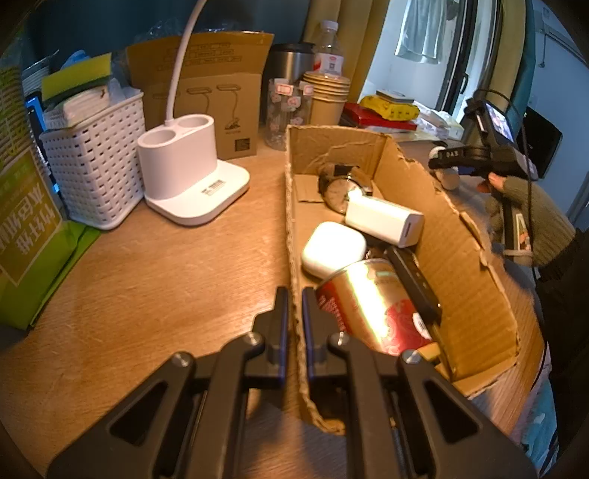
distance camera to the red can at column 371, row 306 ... 100 mm
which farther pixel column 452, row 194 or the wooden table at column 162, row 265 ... Pixel column 452, row 194
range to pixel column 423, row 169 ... 182 mm
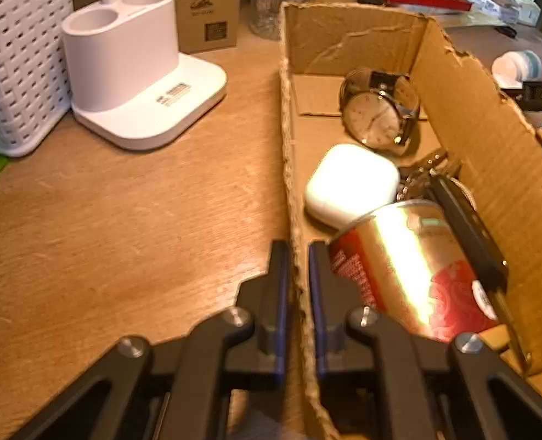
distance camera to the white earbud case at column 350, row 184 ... 166 mm
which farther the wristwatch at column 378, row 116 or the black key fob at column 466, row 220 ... The wristwatch
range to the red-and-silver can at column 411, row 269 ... 100 mm
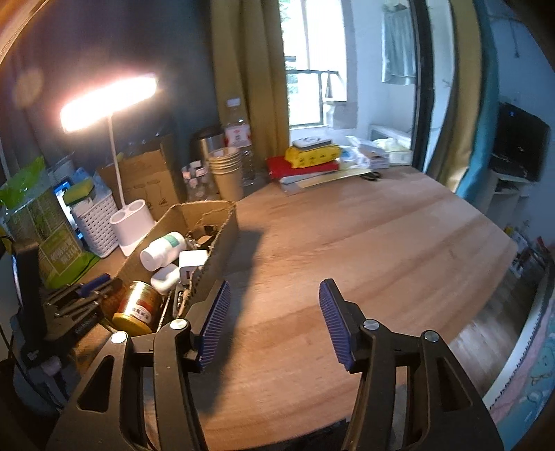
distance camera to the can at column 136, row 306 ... 206 mm
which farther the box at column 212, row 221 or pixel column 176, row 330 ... The box at column 212, row 221
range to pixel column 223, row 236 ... 313 mm
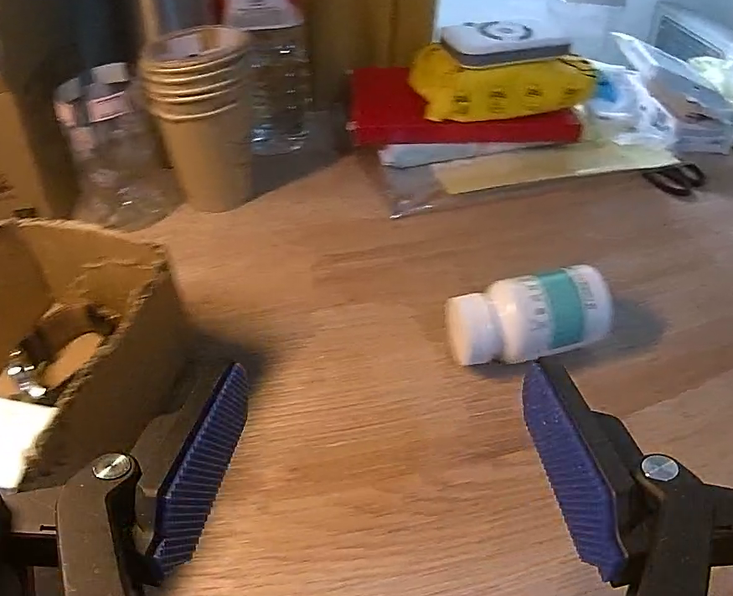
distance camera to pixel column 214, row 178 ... 333 mm
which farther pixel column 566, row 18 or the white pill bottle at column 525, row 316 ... Pixel column 566, row 18
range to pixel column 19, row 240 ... 250 mm
